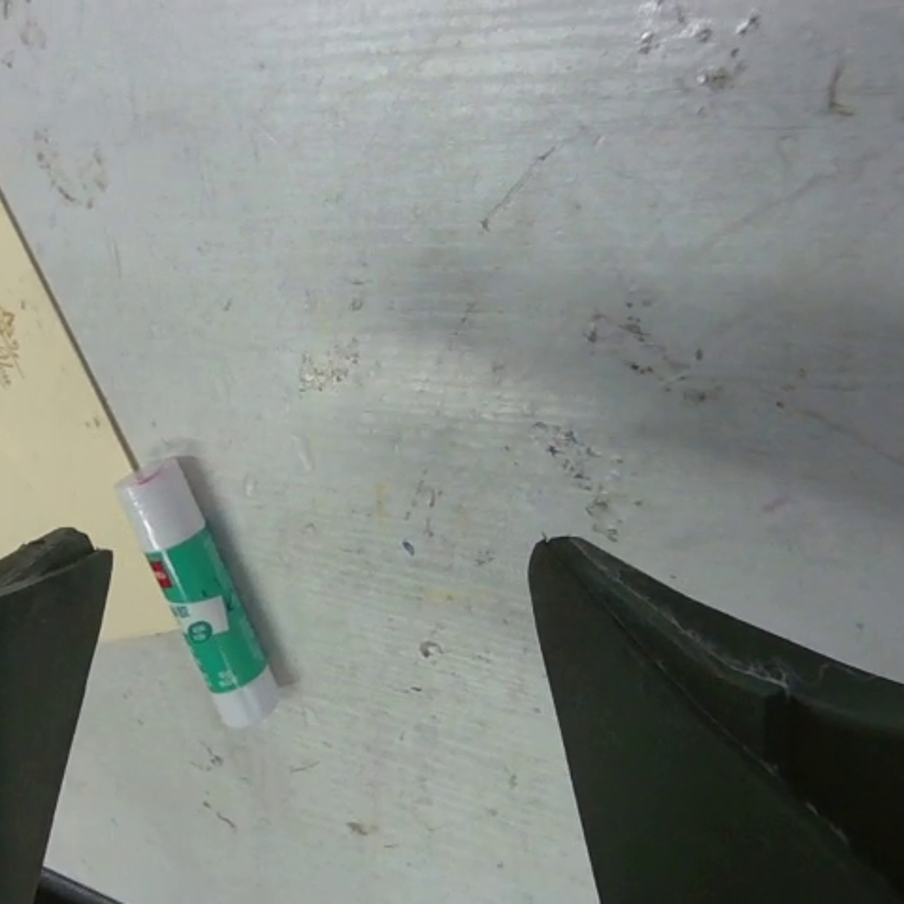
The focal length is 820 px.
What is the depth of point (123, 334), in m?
0.23
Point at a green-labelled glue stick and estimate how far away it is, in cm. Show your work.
Pixel: (157, 498)
Endpoints: (143, 468), (258, 720)
Size in the image = √((258 − 143)² + (720 − 468)²) = 277 px
True size ≈ 8.3 cm
Depth = focal length × true size ÷ size in the image = 820 × 8.3 ÷ 277 = 24.6 cm
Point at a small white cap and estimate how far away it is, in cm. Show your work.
Pixel: (245, 705)
Endpoints: (220, 715), (278, 687)
Size in the image = √((278 − 220)² + (715 − 687)²) = 64 px
True size ≈ 1.9 cm
Depth = focal length × true size ÷ size in the image = 820 × 1.9 ÷ 64 = 24.3 cm
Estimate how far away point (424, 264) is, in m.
0.18
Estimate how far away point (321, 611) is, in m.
0.24
